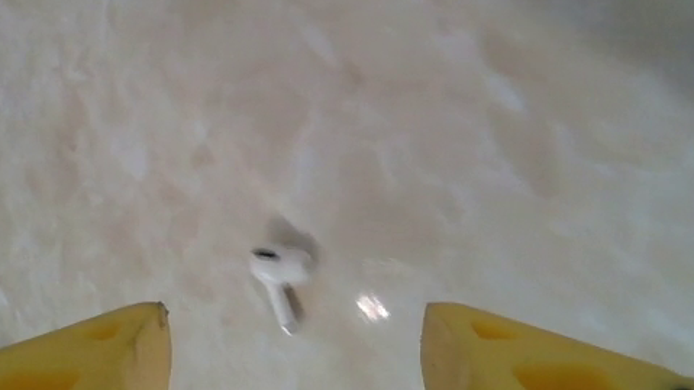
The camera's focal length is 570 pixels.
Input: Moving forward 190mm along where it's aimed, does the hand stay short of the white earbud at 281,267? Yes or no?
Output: No
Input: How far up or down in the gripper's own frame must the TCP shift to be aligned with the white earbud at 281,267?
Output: 67mm down
